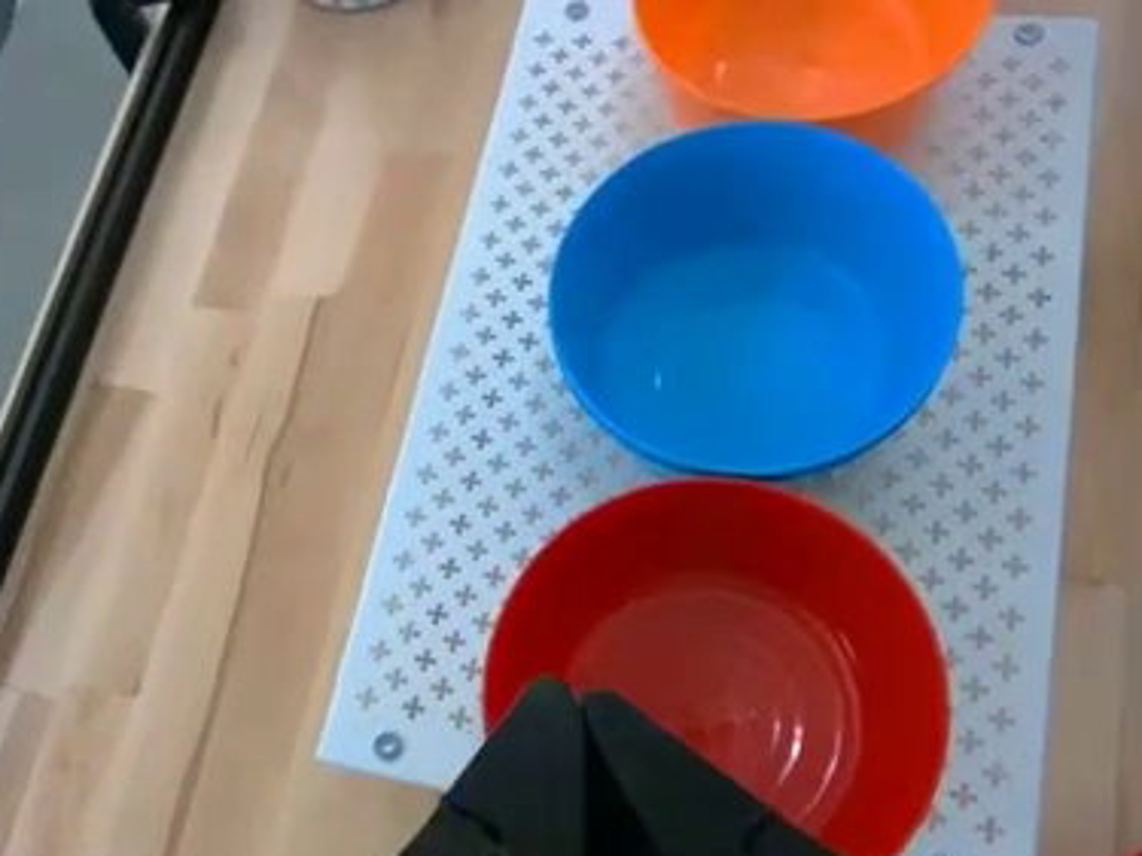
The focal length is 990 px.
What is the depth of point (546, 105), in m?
0.39
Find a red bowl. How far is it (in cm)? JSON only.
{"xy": [711, 598], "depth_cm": 29.2}
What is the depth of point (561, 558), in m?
0.28
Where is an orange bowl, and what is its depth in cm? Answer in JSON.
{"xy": [771, 59], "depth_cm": 36.4}
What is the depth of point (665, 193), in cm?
31.9
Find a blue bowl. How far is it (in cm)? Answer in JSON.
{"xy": [756, 275], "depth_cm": 33.3}
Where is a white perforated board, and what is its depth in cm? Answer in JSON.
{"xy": [507, 461], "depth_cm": 34.2}
